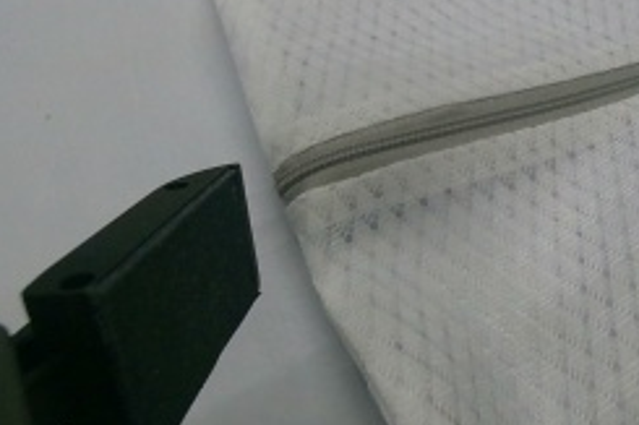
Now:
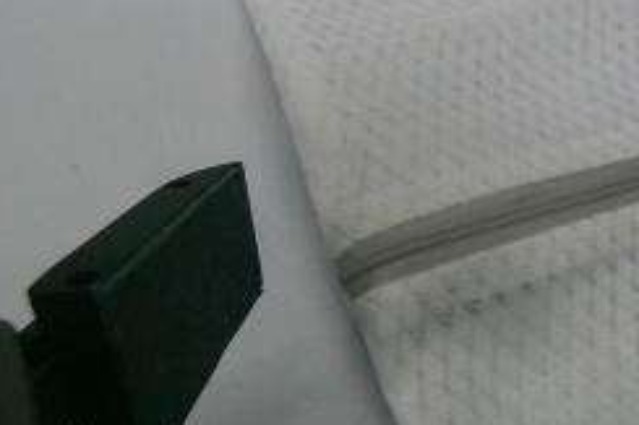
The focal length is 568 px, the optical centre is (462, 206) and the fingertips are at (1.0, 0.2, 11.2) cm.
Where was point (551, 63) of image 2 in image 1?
[482, 8]
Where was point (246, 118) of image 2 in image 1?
[203, 70]
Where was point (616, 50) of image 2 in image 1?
out of view
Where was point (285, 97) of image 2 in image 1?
[233, 42]
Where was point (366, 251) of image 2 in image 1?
[298, 162]
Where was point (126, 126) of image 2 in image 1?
[96, 83]
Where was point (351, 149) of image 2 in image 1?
[289, 81]
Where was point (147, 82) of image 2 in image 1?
[115, 45]
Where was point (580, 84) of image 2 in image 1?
[508, 25]
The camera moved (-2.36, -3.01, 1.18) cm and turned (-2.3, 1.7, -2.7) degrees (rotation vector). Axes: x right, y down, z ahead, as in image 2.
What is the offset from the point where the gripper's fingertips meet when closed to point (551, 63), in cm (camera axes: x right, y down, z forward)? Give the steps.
Match in image 1: (482, 8)
Lens distortion: small
Corrected for the turn = (482, 8) rotated by (2.3, -1.7, 2.7) degrees = (475, -17)
Shift in y = -17 - 63 = -80 px
Pixels from centre = -17 - 206 = -223 px
Depth = (focal length · move down - pixels from centre · move ahead) / shift = (568 · (-3.01) - (-223) · 1.18) / (-80) = (-1709.68 - (-263.14)) / (-80) = -1446.54 / (-80) = 18.1 cm
Right of the camera = (x - centre x) · depth / focal length = (551 - 462) · 18.1 / 568 = 2.8 cm
Down from the camera = (y - centre y) · depth / focal length = (63 - 206) · 18.1 / 568 = -4.6 cm
Offset = (right, down, depth) - fingertips = (2.8, -4.6, 18.1) - (1.0, 0.2, 11.2) = (1.8, -4.8, 6.9) cm
Between the fingers? no
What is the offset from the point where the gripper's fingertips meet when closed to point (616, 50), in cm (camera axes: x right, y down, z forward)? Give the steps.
Match in image 1: out of view, so can't triangulate
Estimated depth ≈ 18.5 cm
Right of the camera = (x - centre x) · depth / focal length = (616 - 462) · 18.5 / 568 = 5.0 cm
Down from the camera = (y - centre y) · depth / focal length = (50 - 206) · 18.5 / 568 = -5.1 cm
Offset = (right, down, depth) - fingertips = (5.0, -5.1, 18.5) - (1.0, 0.2, 11.2) = (4.0, -5.3, 7.3) cm
Between the fingers? no
